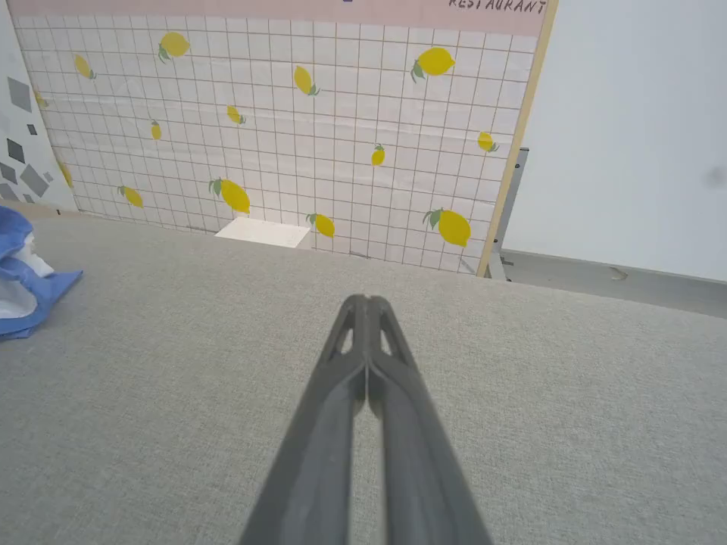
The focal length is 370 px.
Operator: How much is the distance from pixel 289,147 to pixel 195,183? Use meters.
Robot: approx. 0.31 meters
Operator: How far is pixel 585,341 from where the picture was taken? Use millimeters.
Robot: approx. 356 millimeters
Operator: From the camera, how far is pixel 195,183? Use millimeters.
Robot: approx. 1022 millimeters
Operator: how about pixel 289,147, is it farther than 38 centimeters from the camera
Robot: yes
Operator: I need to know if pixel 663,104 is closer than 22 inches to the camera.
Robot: no
